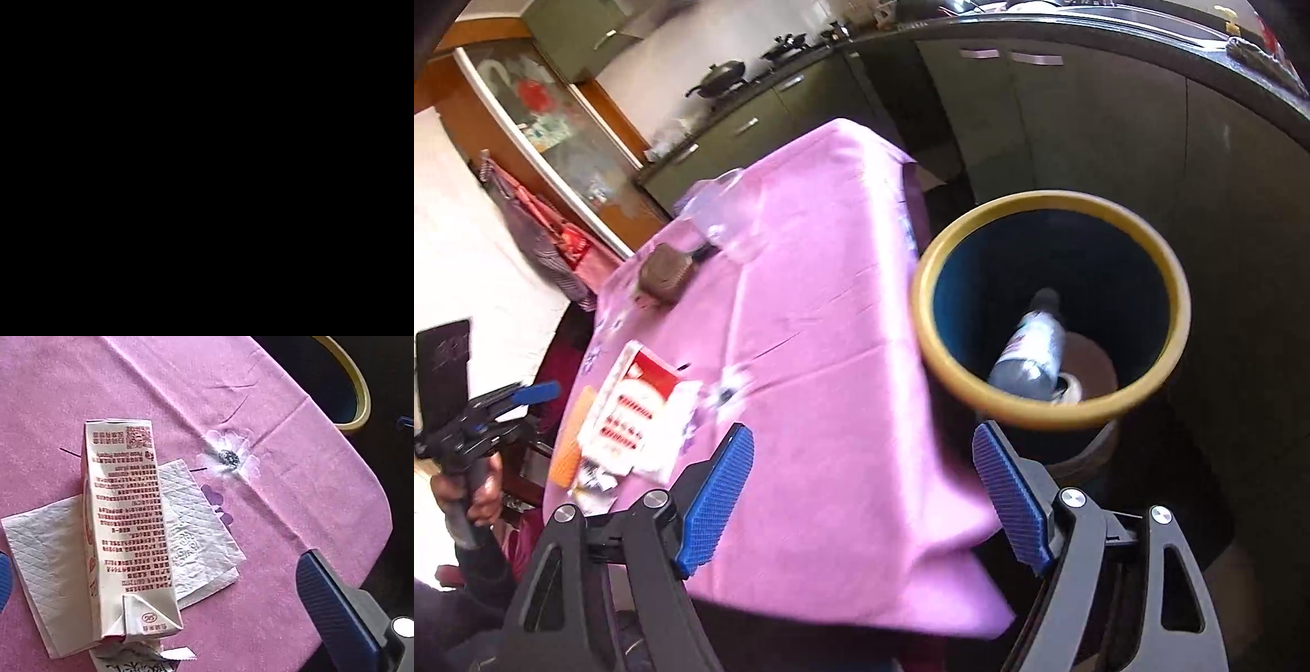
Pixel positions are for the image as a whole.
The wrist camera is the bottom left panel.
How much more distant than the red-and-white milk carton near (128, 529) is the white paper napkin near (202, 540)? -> 6.4 centimeters.
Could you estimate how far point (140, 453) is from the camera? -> 17.7 centimeters.
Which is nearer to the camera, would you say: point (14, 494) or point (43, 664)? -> Point (43, 664).
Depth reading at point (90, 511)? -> 16.3 centimeters.
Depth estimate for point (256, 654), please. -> 21.6 centimeters.
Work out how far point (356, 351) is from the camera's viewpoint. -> 70.4 centimeters.
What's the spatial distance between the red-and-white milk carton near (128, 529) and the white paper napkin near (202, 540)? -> 7.3 centimeters.
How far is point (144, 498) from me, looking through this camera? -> 17.0 centimeters.
